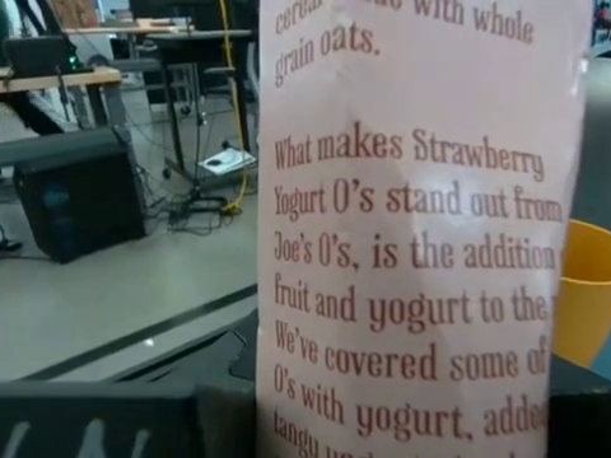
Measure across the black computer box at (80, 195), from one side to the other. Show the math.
Physical size ≈ 44.8 cm
Edge pixels: (69, 163), (98, 249)
Size in the image = √((98 - 69)² + (249 - 163)²) = 91 px
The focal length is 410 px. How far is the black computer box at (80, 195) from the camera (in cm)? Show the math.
Depth = focal length × physical size / size in the image = 410 × 44.8 / 91 = 201.8 cm
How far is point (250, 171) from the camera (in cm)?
298.2
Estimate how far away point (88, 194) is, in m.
1.985
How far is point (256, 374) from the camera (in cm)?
6.1
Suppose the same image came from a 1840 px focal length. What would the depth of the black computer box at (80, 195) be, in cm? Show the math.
Depth = focal length × physical size / size in the image = 1840 × 44.8 / 91 = 905.8 cm
